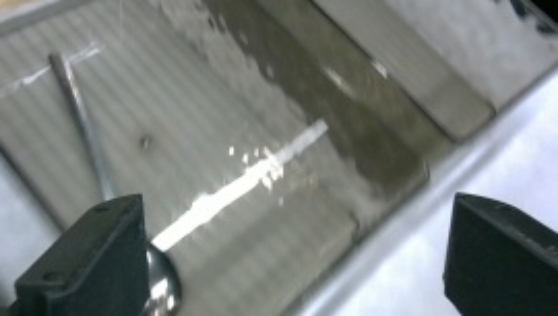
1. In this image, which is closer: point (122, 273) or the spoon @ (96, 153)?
point (122, 273)
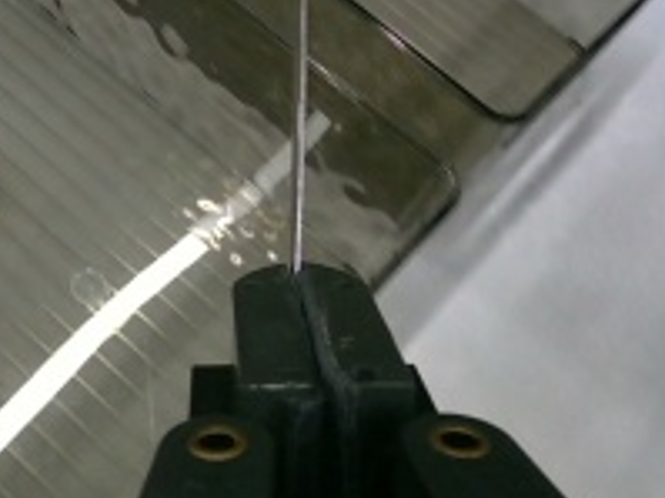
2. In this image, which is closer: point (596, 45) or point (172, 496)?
point (172, 496)
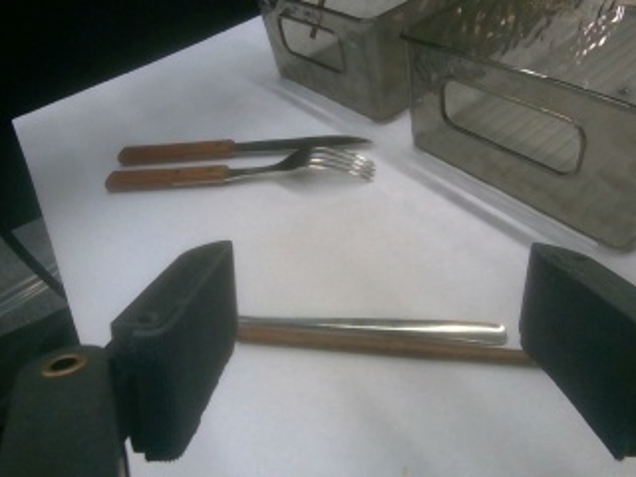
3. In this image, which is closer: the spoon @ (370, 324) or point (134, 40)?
the spoon @ (370, 324)
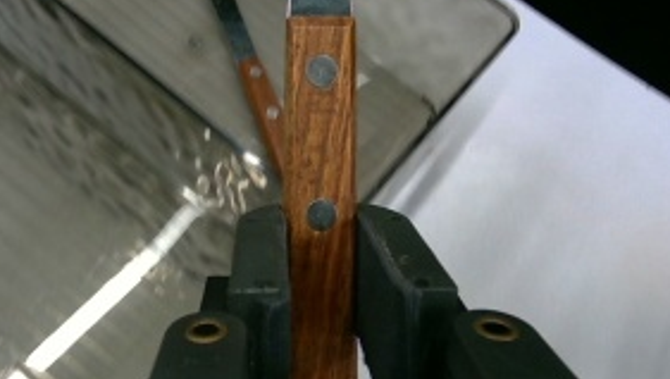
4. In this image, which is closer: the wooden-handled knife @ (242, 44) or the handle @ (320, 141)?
the handle
